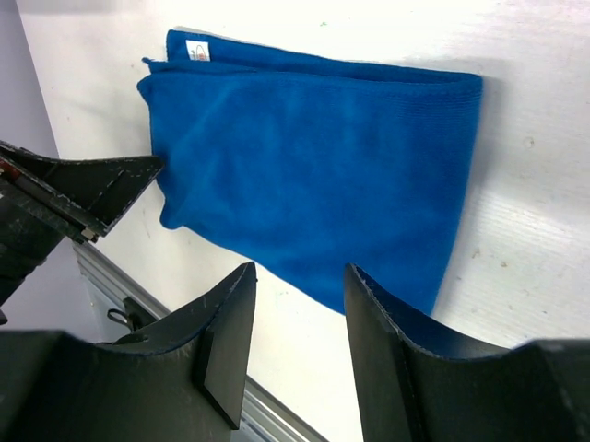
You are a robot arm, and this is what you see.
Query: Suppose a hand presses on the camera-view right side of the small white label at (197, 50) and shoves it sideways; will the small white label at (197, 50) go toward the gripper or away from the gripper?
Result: Away from the gripper.
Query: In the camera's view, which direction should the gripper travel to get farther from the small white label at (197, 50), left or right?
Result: Right.
